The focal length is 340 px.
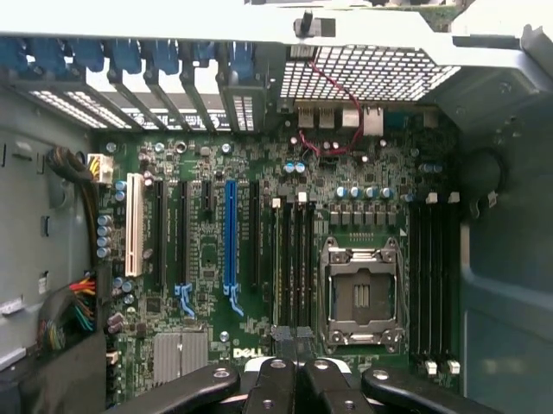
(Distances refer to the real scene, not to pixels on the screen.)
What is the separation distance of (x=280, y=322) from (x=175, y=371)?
98mm

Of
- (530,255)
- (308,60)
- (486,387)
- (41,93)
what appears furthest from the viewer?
(486,387)

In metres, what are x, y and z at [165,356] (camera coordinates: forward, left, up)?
(0.288, 0.094, -0.124)

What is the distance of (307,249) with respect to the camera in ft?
0.992

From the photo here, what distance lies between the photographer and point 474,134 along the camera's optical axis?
287 millimetres

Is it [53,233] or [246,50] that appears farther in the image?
[53,233]

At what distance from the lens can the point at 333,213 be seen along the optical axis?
0.302 m

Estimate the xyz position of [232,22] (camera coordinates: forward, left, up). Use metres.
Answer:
(0.153, 0.020, 0.086)

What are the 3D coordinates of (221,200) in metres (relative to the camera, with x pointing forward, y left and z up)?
(0.303, 0.048, 0.009)

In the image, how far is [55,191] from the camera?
24.6 centimetres

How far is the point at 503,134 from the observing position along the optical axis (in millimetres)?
252

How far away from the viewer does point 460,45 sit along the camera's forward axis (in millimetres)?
178

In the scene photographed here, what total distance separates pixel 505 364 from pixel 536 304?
60 millimetres

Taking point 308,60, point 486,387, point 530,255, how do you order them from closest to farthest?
point 308,60 → point 530,255 → point 486,387

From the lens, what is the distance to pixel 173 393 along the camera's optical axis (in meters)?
0.080

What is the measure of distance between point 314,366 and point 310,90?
0.207 metres

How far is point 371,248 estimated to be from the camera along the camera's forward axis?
0.306m

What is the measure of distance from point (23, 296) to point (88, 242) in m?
0.084

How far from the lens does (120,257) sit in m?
0.297

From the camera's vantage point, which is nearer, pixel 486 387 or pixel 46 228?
pixel 46 228

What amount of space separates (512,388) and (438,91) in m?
0.226

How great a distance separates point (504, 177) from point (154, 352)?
31.5 cm

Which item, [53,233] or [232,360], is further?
[232,360]
